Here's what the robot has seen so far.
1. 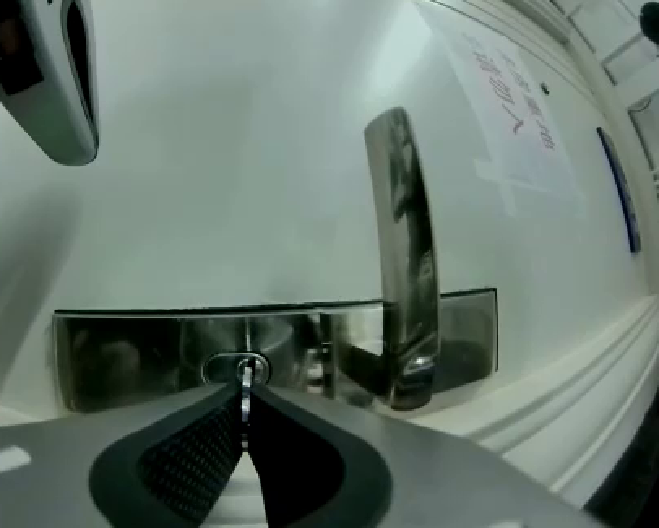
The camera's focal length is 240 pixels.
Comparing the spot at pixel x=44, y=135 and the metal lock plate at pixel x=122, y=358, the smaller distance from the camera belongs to the spot at pixel x=44, y=135.
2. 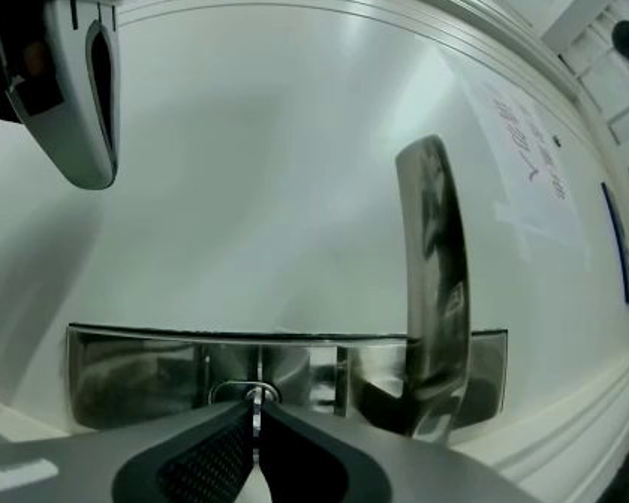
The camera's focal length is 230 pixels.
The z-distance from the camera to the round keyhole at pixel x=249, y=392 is 0.099 meters.
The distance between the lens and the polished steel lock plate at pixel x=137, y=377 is 0.088 meters.
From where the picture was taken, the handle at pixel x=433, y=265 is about 0.085 meters away.
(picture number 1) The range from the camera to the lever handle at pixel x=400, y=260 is 0.105 meters.
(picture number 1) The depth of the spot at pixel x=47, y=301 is 0.093 meters.
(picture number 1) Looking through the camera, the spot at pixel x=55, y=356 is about 0.086 meters away.
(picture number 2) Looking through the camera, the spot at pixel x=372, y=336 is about 0.136 meters away.
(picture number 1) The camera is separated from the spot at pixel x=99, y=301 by 0.108 meters.
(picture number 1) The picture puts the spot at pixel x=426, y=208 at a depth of 0.098 meters.
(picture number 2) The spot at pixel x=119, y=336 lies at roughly 0.095 meters from the camera.
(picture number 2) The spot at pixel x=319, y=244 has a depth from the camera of 0.146 meters.
